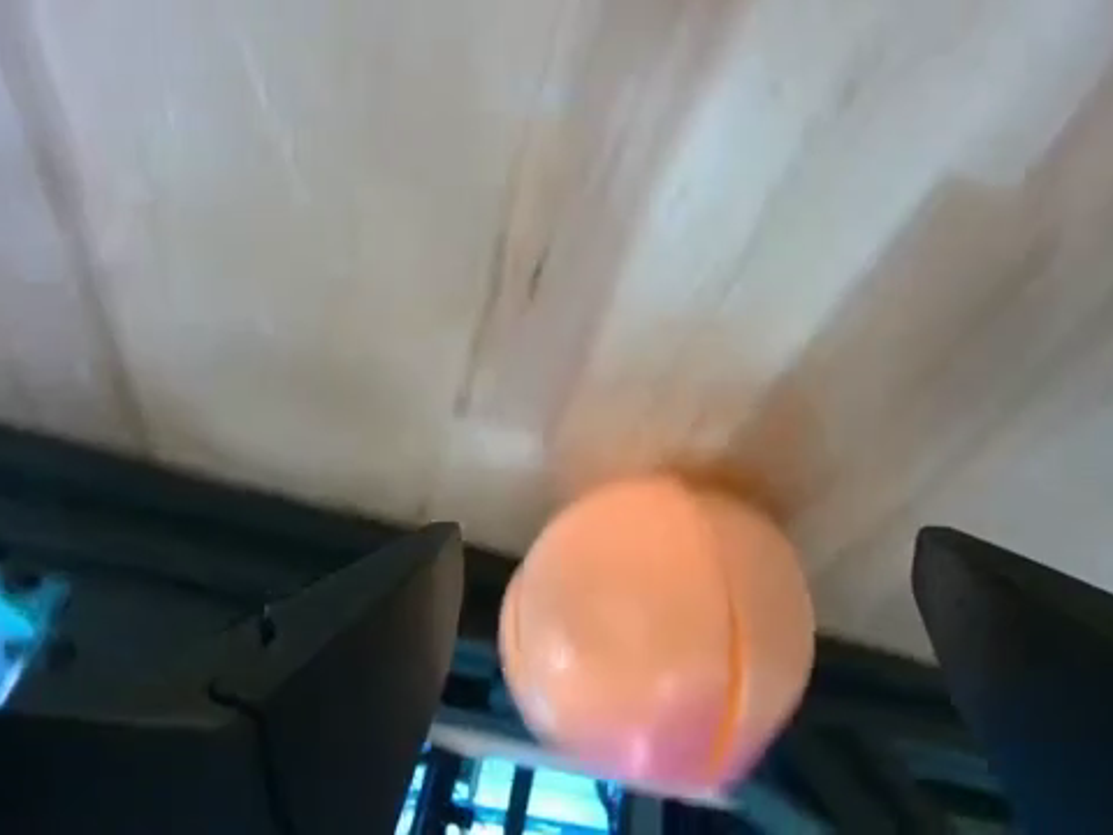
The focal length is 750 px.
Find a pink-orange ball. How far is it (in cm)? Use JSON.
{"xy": [655, 627], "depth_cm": 11.5}
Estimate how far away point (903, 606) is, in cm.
16.9
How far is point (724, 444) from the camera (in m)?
0.13
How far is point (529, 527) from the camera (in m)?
0.16
